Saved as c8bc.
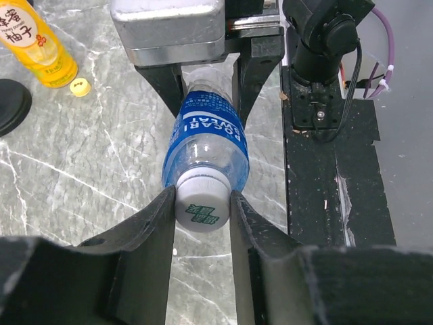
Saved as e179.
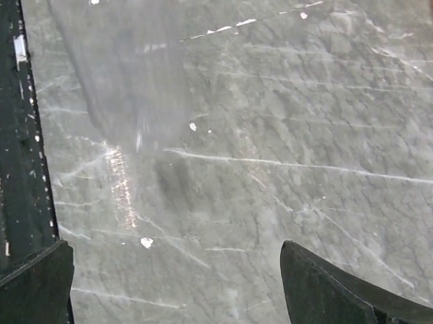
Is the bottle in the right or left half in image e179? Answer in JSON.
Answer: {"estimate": "left"}
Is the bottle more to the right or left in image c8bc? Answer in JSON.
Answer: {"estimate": "left"}
